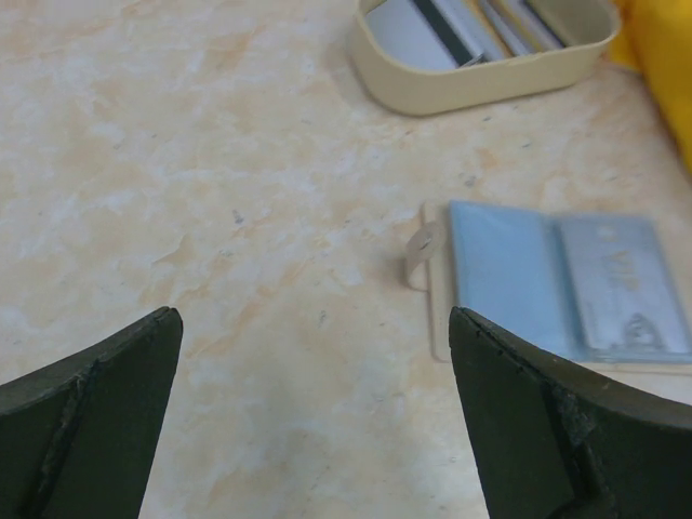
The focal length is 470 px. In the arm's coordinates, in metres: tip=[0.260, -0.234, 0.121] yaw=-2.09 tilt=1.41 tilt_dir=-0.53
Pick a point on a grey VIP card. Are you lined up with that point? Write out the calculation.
Grey VIP card: at (630, 314)
Going straight down, the gripper lands at: (298, 402)
Gap right in the picture ≈ 0.186 m
Gap up in the picture ≈ 0.048 m
Picture right, in the arm's axes = (cos(yaw), sin(yaw)) = (cos(-2.09), sin(-2.09)) = (-0.496, -0.868)
Picture up, in the arm's axes = (-sin(yaw), cos(yaw)) = (0.868, -0.496)
Move = gap right × picture right + gap up × picture up = 0.186 × (-0.496, -0.868) + 0.048 × (0.868, -0.496) = (-0.051, -0.185) m
New position = tip + move = (0.260, -0.234) + (-0.051, -0.185) = (0.209, -0.419) m
Length of the move = √((-0.051)² + (-0.185)²) = 0.192 m
Lined up (within 0.02 m)? 0.192 ≥ 0.02, so no
